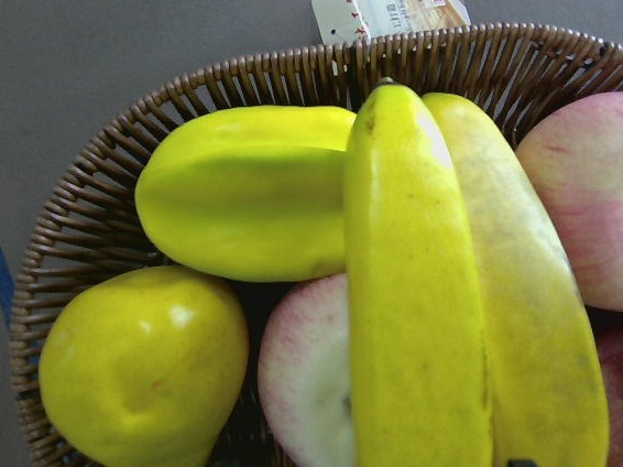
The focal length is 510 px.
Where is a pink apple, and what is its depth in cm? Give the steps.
Location: (599, 159)
Edges: (596, 94), (596, 306)
Apparent span = 306 − 94 = 212 px
Actual span ≈ 7.8 cm
Depth = focal length × actual span ÷ apparent span = 510 × 7.8 ÷ 212 = 18.8 cm
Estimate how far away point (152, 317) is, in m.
0.164
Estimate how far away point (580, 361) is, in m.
0.151
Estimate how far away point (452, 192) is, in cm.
14.5
